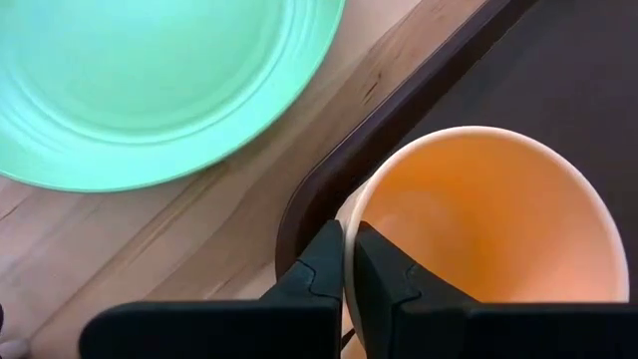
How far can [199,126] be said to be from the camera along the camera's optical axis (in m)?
0.185

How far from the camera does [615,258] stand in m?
0.101

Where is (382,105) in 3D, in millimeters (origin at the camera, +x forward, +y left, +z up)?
(193, -36, 46)

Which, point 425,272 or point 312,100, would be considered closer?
point 425,272

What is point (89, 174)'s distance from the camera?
159 mm

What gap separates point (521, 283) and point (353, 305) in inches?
3.19

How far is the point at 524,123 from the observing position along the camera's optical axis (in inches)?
7.98

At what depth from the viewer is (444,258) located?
0.153 m

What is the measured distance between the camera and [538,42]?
8.26 inches

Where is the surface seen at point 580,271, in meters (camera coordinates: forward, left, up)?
(0.109, -0.089, -0.031)

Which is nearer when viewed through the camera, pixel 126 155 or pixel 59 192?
pixel 126 155

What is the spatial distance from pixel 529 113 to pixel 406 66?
84 millimetres

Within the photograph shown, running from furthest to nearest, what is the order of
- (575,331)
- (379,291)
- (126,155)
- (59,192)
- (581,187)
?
(59,192)
(126,155)
(581,187)
(379,291)
(575,331)

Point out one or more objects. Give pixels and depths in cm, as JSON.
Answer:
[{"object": "cup", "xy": [489, 215], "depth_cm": 13.8}]

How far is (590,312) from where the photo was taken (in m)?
0.035

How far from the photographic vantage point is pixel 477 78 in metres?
0.205

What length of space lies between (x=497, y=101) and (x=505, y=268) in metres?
0.117
